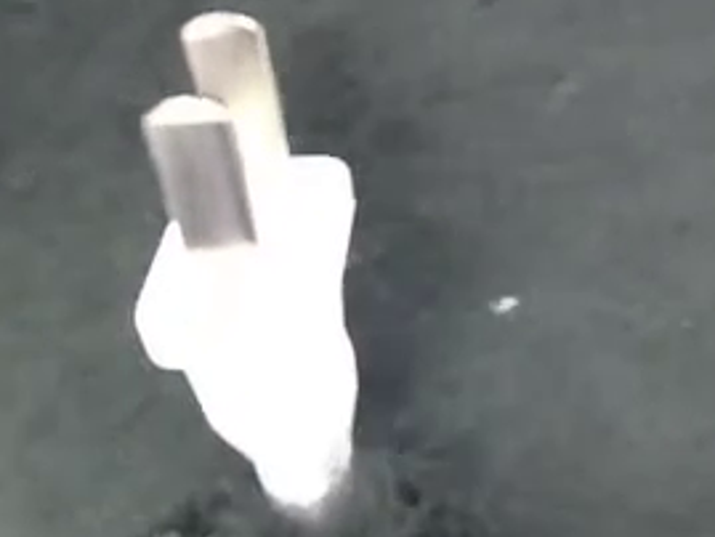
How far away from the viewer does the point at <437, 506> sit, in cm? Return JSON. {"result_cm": 11.9}
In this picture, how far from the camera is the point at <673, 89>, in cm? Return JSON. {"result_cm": 10.8}
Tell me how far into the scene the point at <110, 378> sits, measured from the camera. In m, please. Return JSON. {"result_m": 0.122}
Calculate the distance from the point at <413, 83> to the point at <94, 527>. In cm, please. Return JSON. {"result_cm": 5.9}
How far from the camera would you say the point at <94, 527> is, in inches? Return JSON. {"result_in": 5.1}
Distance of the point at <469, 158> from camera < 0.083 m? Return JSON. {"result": false}
